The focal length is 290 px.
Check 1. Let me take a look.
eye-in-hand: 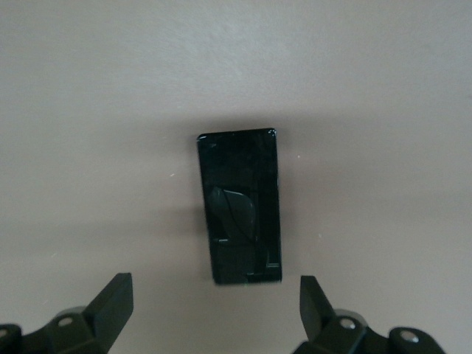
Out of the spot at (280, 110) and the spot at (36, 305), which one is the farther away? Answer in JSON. {"answer": "spot at (36, 305)"}
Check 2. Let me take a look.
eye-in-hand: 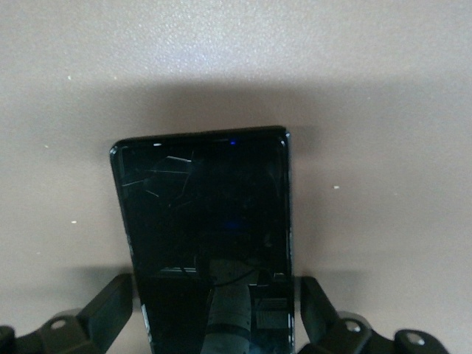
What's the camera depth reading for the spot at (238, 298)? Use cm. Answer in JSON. {"answer_cm": 12.8}
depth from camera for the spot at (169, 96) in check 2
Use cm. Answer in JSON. {"answer_cm": 11.4}
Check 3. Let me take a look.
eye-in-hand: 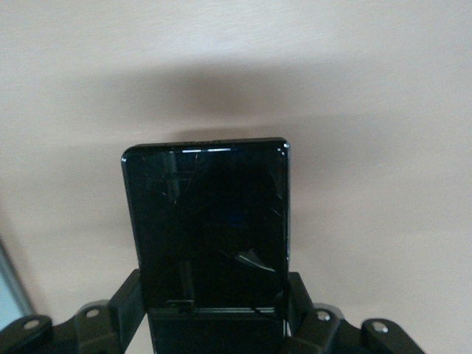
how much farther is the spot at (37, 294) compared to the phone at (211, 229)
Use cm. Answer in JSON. {"answer_cm": 10.3}
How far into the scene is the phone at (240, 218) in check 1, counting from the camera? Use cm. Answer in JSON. {"answer_cm": 27.5}
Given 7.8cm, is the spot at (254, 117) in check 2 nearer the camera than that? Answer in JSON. {"answer": false}
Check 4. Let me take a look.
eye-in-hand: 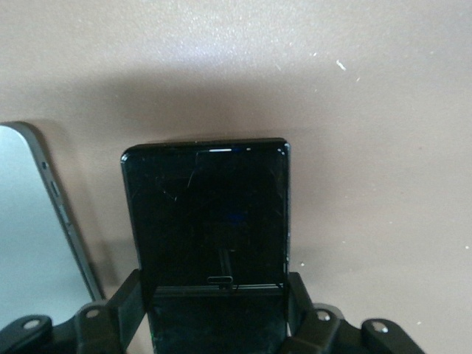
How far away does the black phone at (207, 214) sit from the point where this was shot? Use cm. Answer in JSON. {"answer_cm": 12.6}
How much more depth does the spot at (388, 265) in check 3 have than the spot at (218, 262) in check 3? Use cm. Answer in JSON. {"answer_cm": 9.1}
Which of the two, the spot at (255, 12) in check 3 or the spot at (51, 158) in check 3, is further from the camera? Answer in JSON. {"answer": "spot at (51, 158) in check 3"}
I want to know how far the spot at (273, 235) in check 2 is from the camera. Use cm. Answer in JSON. {"answer_cm": 12.0}
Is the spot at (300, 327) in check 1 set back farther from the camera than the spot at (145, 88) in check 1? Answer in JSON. {"answer": true}
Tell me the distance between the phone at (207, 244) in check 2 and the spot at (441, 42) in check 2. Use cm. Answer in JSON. {"answer_cm": 12.1}
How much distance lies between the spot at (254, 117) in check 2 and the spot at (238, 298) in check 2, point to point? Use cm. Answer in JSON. {"answer_cm": 8.0}
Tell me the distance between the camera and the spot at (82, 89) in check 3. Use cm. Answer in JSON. {"answer_cm": 17.0}
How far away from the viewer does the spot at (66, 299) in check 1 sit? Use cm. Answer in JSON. {"answer_cm": 31.1}
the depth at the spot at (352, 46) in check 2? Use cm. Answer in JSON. {"answer_cm": 10.8}
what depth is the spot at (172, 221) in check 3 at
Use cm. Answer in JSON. {"answer_cm": 12.6}
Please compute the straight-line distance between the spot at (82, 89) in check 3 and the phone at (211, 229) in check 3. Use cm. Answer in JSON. {"answer_cm": 12.0}
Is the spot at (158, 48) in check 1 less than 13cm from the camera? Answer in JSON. {"answer": false}
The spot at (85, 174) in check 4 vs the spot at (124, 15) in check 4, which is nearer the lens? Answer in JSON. {"answer": "spot at (124, 15) in check 4"}
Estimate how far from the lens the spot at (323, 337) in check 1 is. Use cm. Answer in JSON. {"answer_cm": 9.8}
